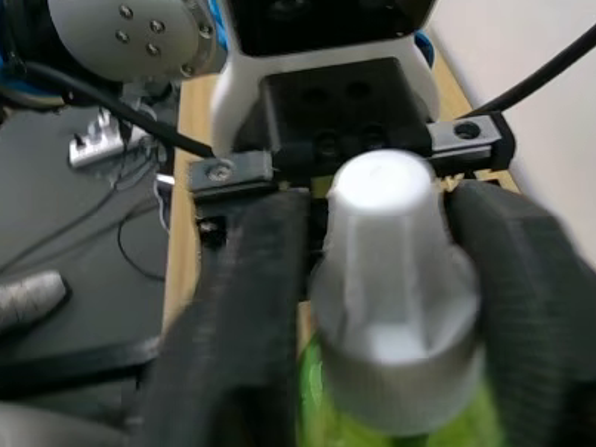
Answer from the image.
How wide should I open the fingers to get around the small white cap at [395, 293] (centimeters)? approx. 2.6 cm
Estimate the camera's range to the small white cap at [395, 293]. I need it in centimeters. approx. 8.5 cm
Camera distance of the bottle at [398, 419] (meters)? approx. 0.090 m
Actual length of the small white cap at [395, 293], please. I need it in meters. approx. 0.045 m
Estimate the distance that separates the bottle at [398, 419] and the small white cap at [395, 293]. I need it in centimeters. approx. 2.2 cm
